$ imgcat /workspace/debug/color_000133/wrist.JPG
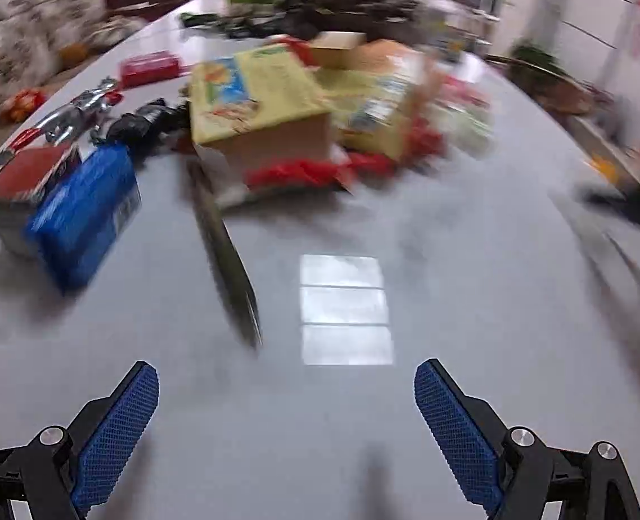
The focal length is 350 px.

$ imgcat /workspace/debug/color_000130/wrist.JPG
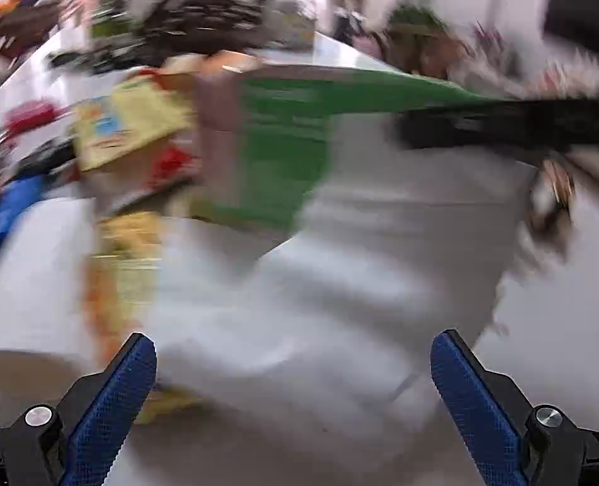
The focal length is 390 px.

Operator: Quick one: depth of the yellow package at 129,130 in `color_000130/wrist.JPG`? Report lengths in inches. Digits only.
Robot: 11.6
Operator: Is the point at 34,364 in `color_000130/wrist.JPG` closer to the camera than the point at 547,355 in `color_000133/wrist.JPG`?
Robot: yes
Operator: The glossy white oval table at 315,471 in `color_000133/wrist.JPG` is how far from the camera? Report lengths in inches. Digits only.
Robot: 4.5
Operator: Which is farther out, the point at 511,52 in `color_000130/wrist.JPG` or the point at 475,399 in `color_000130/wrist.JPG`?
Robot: point at 511,52 in `color_000130/wrist.JPG`
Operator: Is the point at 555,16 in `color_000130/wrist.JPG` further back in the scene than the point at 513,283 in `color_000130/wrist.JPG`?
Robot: yes
